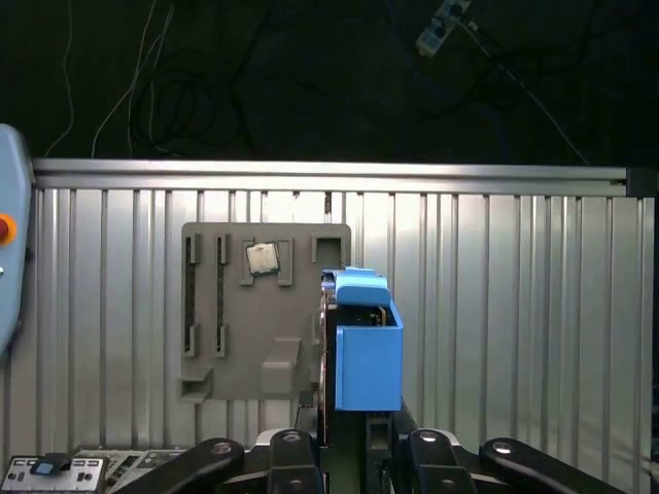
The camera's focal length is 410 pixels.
Compared with the disk at [368, 355], is the ribbed table at [515, 310] farther from the camera?
=> Yes
Need the closer of the spot at pixel [130, 22] and the grey fixture plate at [232, 310] to the camera.
=> The grey fixture plate at [232, 310]
Find which of the spot at pixel [115, 147] and the spot at pixel [265, 322] lies farther from the camera.
=> The spot at pixel [115, 147]
How far off is the spot at pixel [506, 199] from whoever took this picture?
=> 51.4 centimeters
What is the Euclidean distance between the ribbed table at [515, 310] and the spot at pixel [285, 79]?
=> 111.2 centimeters
What is the distance between the camera and the spot at pixel [227, 47]?
=> 134.1 centimeters
Can you tell how far the spot at pixel [285, 79] is from the camera?
=> 133.8 centimeters
